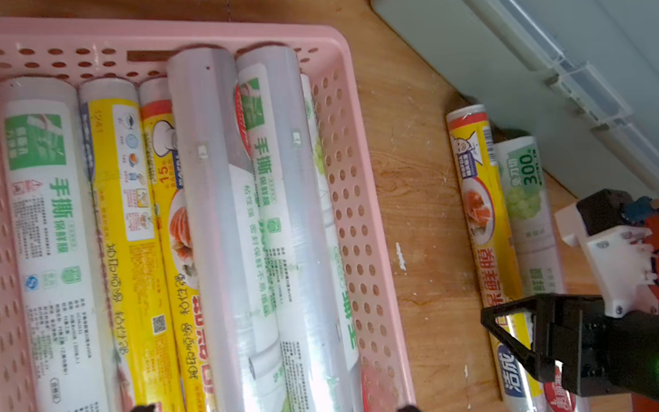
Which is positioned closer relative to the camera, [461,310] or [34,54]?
[34,54]

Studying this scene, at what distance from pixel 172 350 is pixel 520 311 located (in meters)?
0.309

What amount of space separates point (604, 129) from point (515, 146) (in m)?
0.074

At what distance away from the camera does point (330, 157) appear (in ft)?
1.089

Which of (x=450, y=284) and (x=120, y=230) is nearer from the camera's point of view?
(x=120, y=230)

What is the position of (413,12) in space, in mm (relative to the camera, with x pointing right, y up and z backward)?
(80, 182, -403)

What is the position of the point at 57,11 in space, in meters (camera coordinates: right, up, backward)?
(-0.209, 0.140, -0.263)

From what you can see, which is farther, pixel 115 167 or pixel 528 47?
pixel 528 47

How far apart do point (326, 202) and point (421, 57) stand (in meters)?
0.231

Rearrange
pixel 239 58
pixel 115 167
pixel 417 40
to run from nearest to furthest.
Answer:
pixel 115 167 → pixel 239 58 → pixel 417 40

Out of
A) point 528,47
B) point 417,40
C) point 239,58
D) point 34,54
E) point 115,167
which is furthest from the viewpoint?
point 417,40

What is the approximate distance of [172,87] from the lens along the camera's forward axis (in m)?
0.240

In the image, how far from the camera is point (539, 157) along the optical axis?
1.536 feet

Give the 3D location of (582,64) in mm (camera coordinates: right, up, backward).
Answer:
(219, 117, -380)

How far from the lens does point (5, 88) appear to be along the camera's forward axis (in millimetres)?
203

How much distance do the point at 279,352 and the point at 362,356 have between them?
10.3 cm

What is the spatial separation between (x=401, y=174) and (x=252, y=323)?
0.797ft

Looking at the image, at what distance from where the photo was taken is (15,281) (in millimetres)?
195

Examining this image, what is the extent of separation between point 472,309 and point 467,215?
9.8 cm

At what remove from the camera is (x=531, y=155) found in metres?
0.462

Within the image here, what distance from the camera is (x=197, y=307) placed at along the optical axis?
259 millimetres

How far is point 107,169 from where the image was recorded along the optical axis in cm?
23.8

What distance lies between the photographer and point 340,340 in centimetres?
27.5
